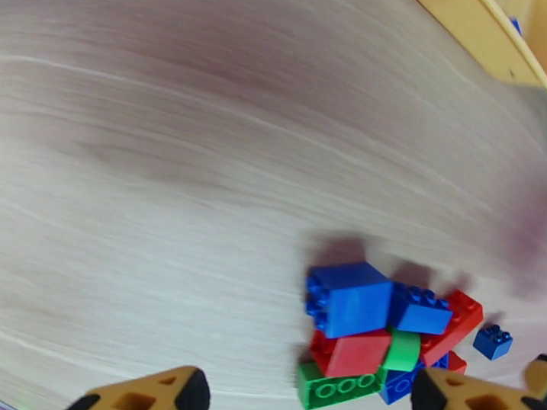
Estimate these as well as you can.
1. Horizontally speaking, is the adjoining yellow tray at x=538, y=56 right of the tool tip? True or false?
true
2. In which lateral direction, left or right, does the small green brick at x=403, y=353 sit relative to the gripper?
right
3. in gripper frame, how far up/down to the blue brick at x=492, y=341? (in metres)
down by 0.14
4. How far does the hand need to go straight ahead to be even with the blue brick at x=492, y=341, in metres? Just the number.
0.12
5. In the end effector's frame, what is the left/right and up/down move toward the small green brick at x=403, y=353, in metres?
right by 0.07 / down by 0.09
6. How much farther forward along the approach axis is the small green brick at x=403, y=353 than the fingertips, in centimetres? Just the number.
8
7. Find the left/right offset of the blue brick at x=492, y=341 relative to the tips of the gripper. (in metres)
right by 0.18
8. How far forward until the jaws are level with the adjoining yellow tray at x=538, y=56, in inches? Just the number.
7
